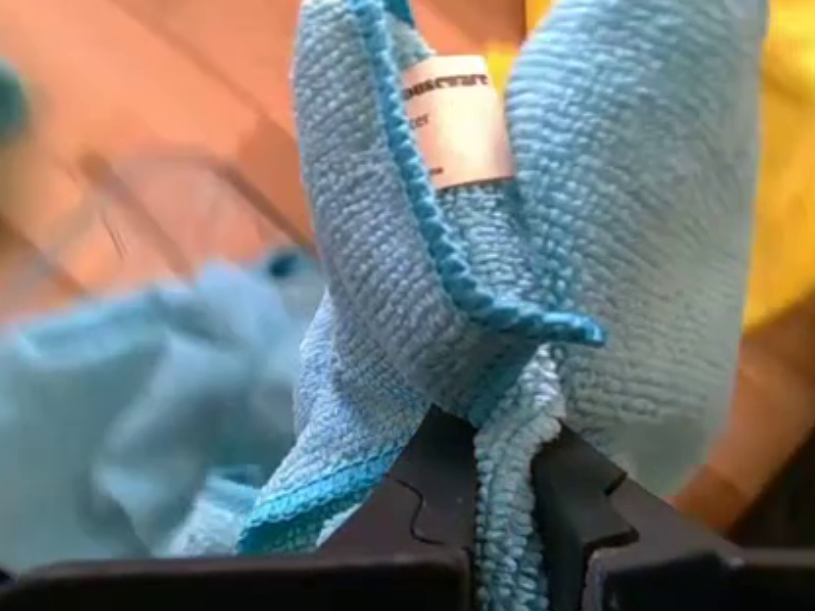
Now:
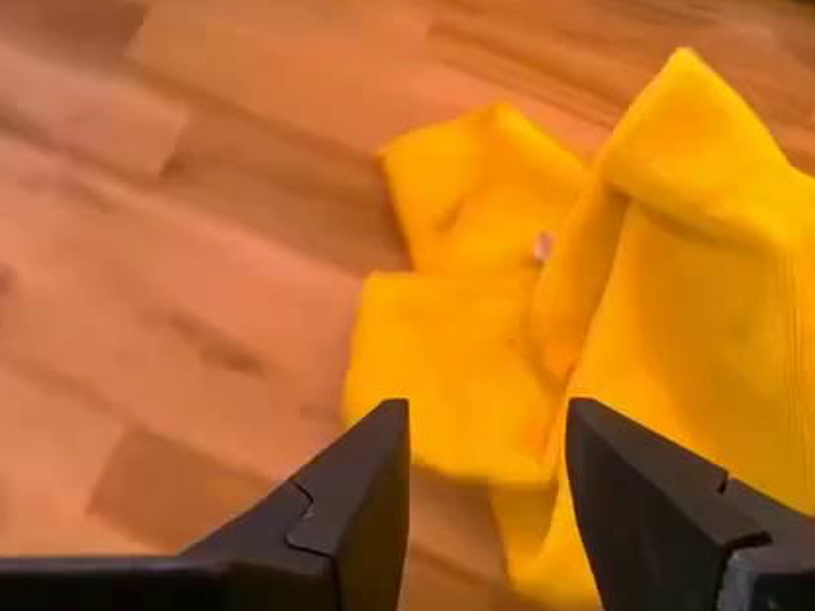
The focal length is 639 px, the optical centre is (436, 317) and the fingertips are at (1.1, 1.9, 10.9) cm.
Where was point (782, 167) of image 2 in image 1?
out of view
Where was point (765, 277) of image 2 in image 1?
[806, 127]
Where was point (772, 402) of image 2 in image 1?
[776, 224]
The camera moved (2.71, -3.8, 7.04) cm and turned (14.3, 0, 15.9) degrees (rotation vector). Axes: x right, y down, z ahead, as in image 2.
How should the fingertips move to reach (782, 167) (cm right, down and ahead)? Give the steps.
Match in image 1: out of view, so can't triangulate
Depth ~ 21.0 cm
Right of the camera = (x - centre x) * depth / focal length = (782 - 436) * 21.0 / 639 = 11.4 cm
Down from the camera = (y - centre y) * depth / focal length = (167 - 317) * 21.0 / 639 = -4.9 cm
From the fingertips = (right, down, depth) - fingertips = (11.4, -4.9, 21.0) - (1.1, 1.9, 10.9) = (10.3, -6.8, 10.1) cm
Would closing now pinch that exact spot? no
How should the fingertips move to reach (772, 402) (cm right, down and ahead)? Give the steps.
Match in image 1: (776, 224)
Lens distortion: small
Without the rotation = (776, 224) rotated by (-14.3, 0, -15.9) degrees = (752, 295)
Disparity in y = 295 - 402 = -107 px
Pixels from centre = 295 - 317 = -22 px
Depth = (focal length * move down - pixels from centre * move ahead) / disparity = (639 * (-3.8) - (-22) * 7.04) / (-107) = (-2428.2 - (-154.88)) / (-107) = -2273.32 / (-107) = 21.2 cm
Right of the camera = (x - centre x) * depth / focal length = (772 - 436) * 21.2 / 639 = 11.1 cm
Down from the camera = (y - centre y) * depth / focal length = (402 - 317) * 21.2 / 639 = 2.8 cm
From the fingertips = (right, down, depth) - fingertips = (11.1, 2.8, 21.2) - (1.1, 1.9, 10.9) = (10.0, 0.9, 10.3) cm
Would closing now pinch that exact spot? no
